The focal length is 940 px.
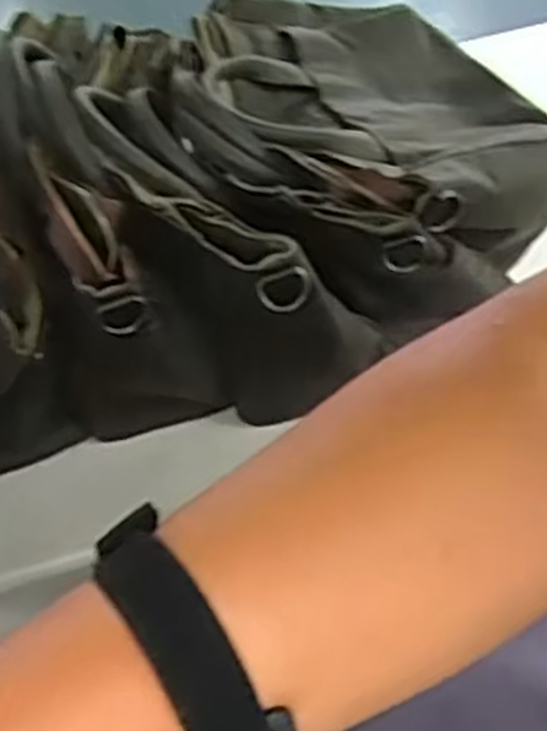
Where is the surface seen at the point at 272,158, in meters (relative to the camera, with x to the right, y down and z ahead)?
(-0.001, -0.132, 0.598)

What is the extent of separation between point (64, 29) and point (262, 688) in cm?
53.8

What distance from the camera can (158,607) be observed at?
25.6 centimetres

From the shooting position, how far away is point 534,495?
0.270m

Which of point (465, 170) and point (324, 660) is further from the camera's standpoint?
point (465, 170)

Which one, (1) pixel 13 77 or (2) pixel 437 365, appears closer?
(2) pixel 437 365

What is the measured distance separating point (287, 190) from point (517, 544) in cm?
33.2

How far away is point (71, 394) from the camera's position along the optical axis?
0.612 meters

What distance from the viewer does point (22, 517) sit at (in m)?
0.621

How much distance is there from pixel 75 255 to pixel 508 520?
1.030 feet

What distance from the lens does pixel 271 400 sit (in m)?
0.636

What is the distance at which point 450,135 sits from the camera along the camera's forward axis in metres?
0.669

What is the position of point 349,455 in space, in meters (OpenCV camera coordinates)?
(0.022, 0.025, 0.269)

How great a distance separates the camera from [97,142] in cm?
53.5

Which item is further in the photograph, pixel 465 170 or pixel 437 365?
pixel 465 170

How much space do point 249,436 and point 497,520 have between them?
400 millimetres

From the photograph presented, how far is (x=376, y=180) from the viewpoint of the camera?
56.5 cm

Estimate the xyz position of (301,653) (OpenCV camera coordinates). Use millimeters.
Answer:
(8, 78, 259)

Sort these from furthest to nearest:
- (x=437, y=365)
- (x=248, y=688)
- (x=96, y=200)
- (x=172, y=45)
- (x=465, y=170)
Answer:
(x=172, y=45) > (x=465, y=170) > (x=96, y=200) > (x=437, y=365) > (x=248, y=688)

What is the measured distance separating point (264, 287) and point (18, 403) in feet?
0.661

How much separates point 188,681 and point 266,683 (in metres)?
0.022

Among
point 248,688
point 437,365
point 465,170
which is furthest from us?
point 465,170

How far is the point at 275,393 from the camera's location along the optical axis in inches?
24.78
